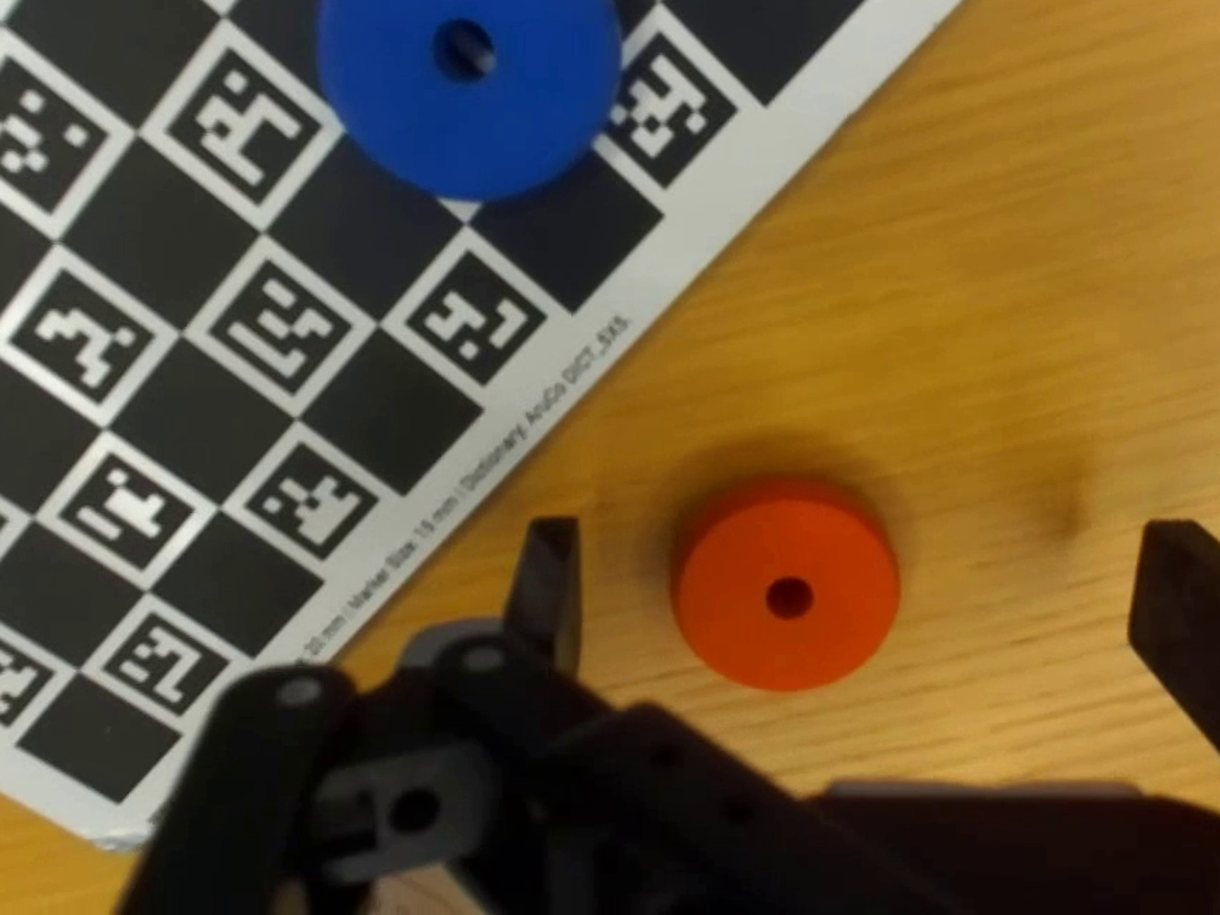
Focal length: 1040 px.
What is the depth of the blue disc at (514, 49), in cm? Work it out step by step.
Physical span ≈ 3.7 cm
Opposite edges: (317, 49), (621, 49)
Span in pixels = 621 − 317 = 304 px
Depth = focal length × physical span ÷ span in pixels = 1040 × 3.7 ÷ 304 = 12.7 cm
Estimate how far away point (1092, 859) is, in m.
0.088
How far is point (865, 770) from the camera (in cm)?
19.1
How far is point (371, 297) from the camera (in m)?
0.150
